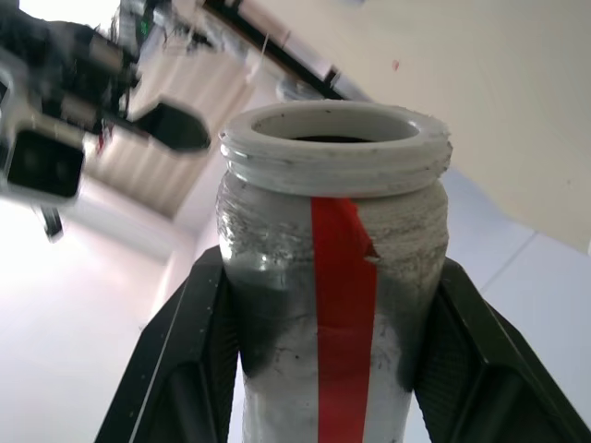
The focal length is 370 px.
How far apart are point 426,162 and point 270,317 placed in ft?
0.127

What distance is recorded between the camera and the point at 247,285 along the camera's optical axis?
0.223 ft

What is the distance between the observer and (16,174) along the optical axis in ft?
0.630

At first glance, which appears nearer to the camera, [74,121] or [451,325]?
[451,325]

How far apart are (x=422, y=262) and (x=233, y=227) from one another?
34mm

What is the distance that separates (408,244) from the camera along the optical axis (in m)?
0.060

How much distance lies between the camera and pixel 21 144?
19.1cm

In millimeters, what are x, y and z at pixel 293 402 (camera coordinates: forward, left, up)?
(76, 0, -38)

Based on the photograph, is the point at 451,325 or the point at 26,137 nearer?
the point at 451,325

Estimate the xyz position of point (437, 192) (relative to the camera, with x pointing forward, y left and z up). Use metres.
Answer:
(0.065, -0.025, 0.005)

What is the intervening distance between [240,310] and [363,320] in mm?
25

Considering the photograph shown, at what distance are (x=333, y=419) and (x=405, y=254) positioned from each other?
41mm

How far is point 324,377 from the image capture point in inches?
2.78

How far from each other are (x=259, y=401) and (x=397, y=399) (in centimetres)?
3.0

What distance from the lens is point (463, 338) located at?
0.061 m

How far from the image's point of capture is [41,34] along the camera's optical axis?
0.185 metres

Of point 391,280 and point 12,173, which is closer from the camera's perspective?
point 391,280

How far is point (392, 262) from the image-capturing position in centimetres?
6.0

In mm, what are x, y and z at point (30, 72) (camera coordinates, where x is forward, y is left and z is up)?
(185, 136, 77)

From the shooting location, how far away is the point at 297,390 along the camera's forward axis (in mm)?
74
